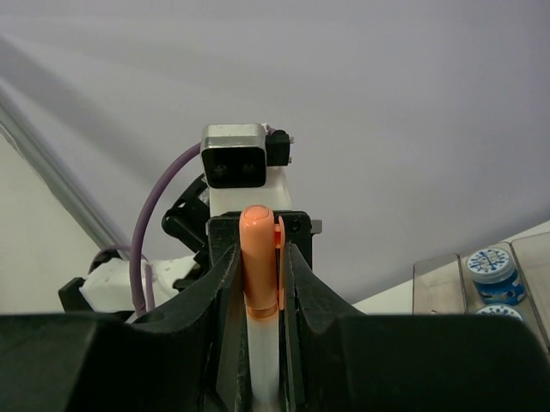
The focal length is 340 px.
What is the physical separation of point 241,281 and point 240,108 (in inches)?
20.87

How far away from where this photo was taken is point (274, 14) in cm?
54.6

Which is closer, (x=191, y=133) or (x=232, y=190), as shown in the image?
(x=232, y=190)

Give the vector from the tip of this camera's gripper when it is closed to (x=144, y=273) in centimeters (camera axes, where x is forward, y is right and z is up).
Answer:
(25.1, -15.1, -5.7)

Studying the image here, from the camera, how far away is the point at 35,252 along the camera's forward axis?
0.754m

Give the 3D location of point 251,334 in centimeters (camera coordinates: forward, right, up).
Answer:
(14.5, -1.1, -5.4)

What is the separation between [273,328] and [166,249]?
621 millimetres

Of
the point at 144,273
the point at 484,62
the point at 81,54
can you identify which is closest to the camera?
the point at 144,273

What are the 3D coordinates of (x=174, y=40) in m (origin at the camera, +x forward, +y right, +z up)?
(0.580, -0.175, 0.289)

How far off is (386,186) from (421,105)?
0.509 ft

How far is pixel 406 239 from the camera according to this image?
67.9 cm

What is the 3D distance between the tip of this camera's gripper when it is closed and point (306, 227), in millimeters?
76

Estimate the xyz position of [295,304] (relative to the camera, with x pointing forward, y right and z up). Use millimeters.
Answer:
(83, 5, -24)

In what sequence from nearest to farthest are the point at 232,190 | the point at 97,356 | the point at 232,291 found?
1. the point at 97,356
2. the point at 232,291
3. the point at 232,190

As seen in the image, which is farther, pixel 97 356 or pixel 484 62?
pixel 484 62

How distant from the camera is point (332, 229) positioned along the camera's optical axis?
68.8 cm

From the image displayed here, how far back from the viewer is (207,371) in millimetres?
67

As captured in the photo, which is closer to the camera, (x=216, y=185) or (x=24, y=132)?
(x=216, y=185)

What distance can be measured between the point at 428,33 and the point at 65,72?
0.638 m

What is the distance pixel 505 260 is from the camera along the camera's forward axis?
1.629 feet

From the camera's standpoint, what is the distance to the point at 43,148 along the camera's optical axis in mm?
686

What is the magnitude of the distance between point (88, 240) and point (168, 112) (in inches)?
13.73

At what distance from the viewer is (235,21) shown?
55.7 centimetres

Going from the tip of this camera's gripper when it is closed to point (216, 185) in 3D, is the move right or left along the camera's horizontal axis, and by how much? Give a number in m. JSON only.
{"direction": "left", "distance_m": 0.037}

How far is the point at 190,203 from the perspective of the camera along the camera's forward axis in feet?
0.996

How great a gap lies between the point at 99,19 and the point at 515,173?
2.568ft

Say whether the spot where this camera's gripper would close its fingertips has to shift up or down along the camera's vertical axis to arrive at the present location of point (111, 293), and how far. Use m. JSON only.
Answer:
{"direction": "down", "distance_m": 0.090}
